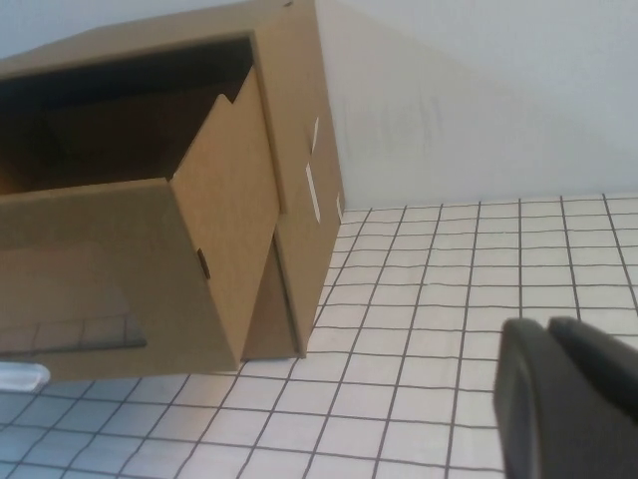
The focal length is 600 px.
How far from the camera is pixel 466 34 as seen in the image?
66.3cm

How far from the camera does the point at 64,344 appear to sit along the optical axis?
356mm

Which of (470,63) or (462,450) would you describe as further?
(470,63)

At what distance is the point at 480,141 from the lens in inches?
28.36

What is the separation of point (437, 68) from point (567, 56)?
0.137 metres

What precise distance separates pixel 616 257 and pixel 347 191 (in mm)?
334

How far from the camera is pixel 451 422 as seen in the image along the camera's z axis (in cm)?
44.0

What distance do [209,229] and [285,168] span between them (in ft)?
0.587

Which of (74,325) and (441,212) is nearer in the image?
(74,325)

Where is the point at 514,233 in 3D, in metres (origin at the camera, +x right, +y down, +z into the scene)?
(0.226, -0.015, 0.670)

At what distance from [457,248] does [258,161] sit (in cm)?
31.6

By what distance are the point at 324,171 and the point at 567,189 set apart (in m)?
0.298

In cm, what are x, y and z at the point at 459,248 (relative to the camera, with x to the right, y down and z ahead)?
(16.2, 0.3, 66.0)

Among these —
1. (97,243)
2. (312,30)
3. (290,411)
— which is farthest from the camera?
(312,30)

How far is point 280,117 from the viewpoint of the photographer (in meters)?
0.476

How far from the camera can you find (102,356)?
35.0cm

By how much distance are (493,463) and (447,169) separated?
42.4cm

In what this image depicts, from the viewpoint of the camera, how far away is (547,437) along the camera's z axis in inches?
2.93

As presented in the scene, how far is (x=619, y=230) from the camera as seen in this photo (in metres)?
0.635

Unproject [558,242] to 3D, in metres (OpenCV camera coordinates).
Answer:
(0.259, -0.003, 0.634)

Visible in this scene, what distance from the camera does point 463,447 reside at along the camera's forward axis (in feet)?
1.370

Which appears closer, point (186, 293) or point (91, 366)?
point (186, 293)

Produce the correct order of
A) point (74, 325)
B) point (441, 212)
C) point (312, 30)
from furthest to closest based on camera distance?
1. point (441, 212)
2. point (312, 30)
3. point (74, 325)
